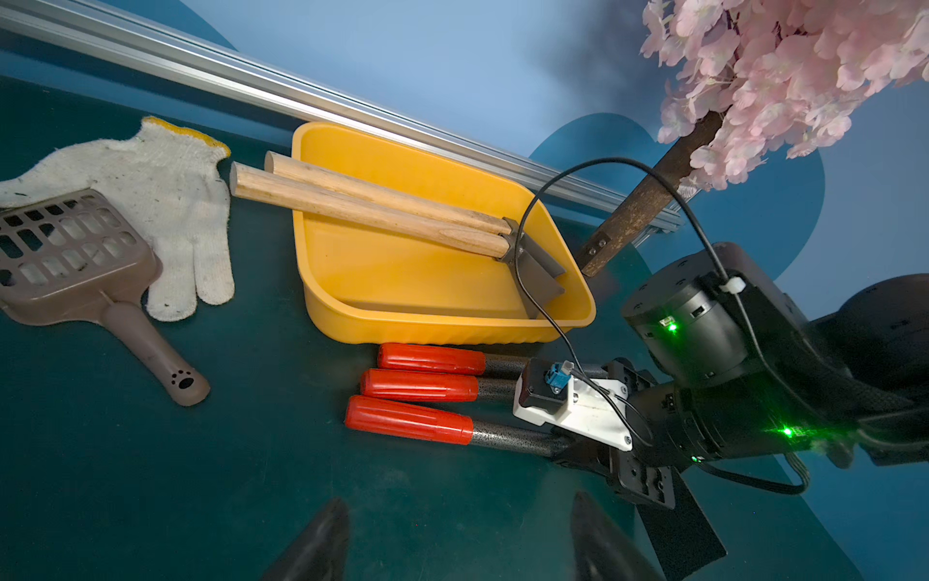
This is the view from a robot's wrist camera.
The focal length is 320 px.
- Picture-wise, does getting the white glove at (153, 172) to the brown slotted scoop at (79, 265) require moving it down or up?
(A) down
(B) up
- (A) down
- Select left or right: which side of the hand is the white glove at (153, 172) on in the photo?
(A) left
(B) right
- (A) left
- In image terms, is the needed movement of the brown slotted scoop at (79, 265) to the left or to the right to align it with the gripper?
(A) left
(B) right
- (B) right
